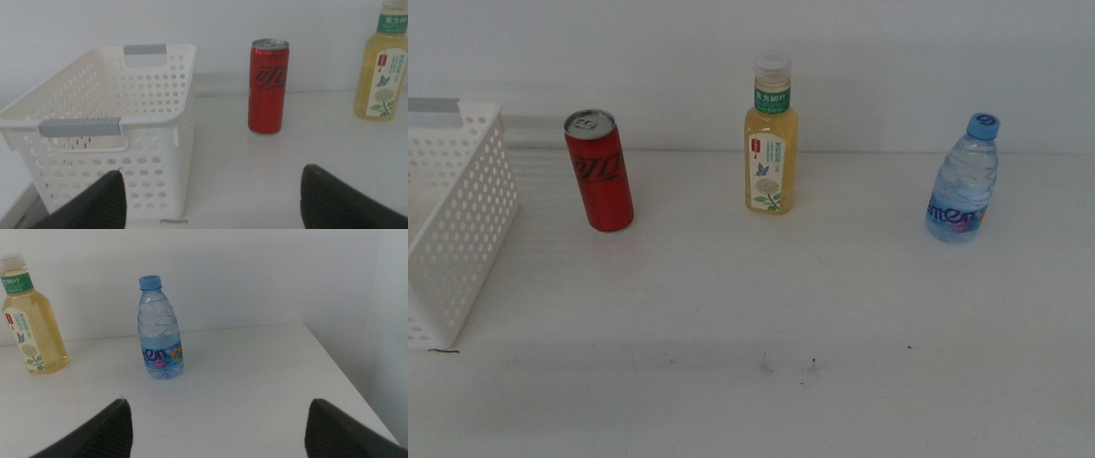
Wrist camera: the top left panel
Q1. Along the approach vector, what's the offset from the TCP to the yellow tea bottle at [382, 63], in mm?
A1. It's 350 mm.

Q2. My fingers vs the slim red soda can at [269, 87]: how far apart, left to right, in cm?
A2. Close to 9.4 cm to the right.

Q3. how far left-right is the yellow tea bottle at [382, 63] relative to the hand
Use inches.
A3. 10.8 in to the right to line up with the yellow tea bottle at [382, 63].

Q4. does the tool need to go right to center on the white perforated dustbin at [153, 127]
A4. No.

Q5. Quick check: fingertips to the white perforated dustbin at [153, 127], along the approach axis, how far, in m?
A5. 0.128 m ahead.

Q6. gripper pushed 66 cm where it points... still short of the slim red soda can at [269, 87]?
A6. No.

